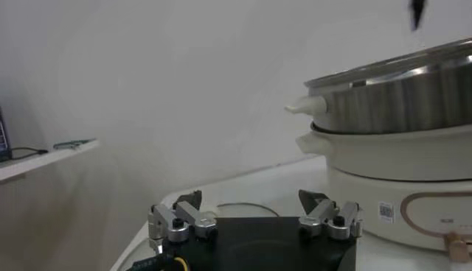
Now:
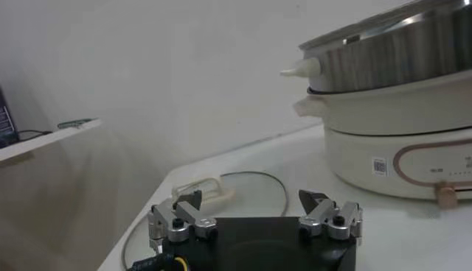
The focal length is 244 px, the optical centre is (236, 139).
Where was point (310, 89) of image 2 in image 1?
[313, 125]
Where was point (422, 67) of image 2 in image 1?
[427, 117]
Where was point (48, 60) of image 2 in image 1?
[51, 80]
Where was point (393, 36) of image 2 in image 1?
[399, 85]
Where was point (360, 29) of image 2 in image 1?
[367, 75]
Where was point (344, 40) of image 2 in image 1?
[350, 84]
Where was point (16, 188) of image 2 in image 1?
[2, 208]
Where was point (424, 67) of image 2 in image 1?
[429, 117]
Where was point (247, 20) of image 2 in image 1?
[251, 52]
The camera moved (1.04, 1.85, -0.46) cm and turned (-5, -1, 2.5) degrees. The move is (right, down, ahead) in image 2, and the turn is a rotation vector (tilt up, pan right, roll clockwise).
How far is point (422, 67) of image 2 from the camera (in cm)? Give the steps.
Match in image 1: (427, 117)
Lens distortion: small
Corrected for the turn = (427, 117) rotated by (5, 1, -2.5) degrees = (435, 86)
Disparity in y = 86 − 67 = 19 px
Pixels from centre = 86 − 139 = -53 px
Depth = (focal length × move down − pixels from centre × move ahead) ÷ disparity = (244 × 1.85 − (-53) × (-0.46)) ÷ 19 = (451.4 − 24.38) ÷ 19 = 427.02 ÷ 19 = 22.5 cm
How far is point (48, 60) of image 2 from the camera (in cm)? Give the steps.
Match in image 1: (51, 80)
Lens distortion: small
Corrected for the turn = (51, 80) rotated by (5, 1, -2.5) degrees = (50, 66)
Disparity in y = 66 − 60 = 6 px, too small to triangulate
Depth by eye ≈ 69.6 cm
